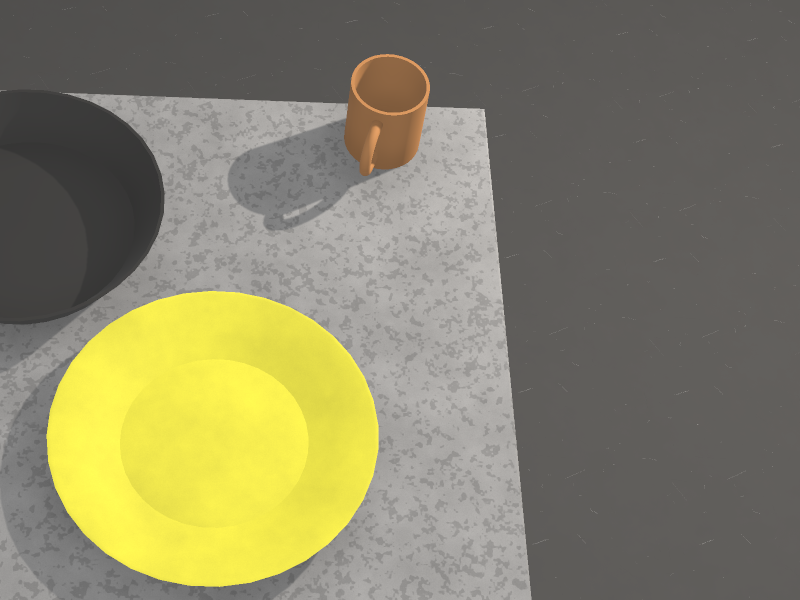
The depth of the mug at (382, 129) is 1.29m.
The image puts the plate at (212, 438) at a depth of 1.17m.
The distance between the camera and the point at (218, 483) comes out to 1.15m.
